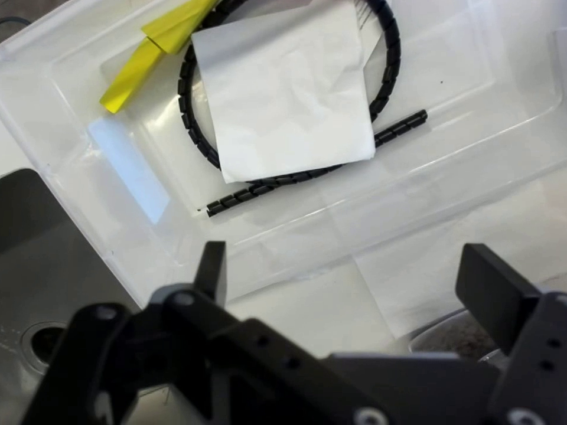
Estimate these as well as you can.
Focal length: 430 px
Q1. What's the range from the camera to the spot at [138, 131]?
A1. Estimated at 35.3 cm.

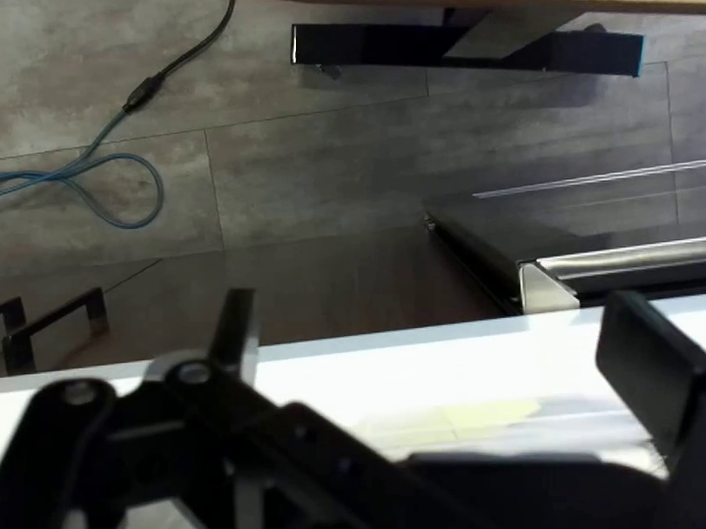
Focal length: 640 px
Q2. What's the range from the camera to the spot at [485, 43]?
A2. Estimated at 96.7 cm.

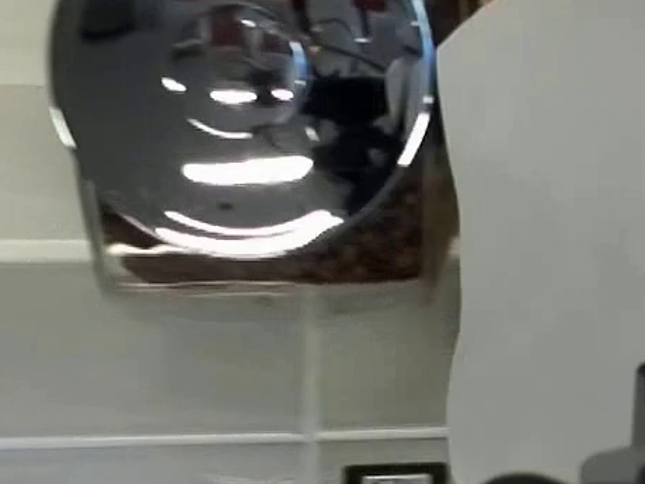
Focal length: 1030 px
Q3. What's the range from the camera to the spot at [638, 428]?
A3. Estimated at 14.5 cm.

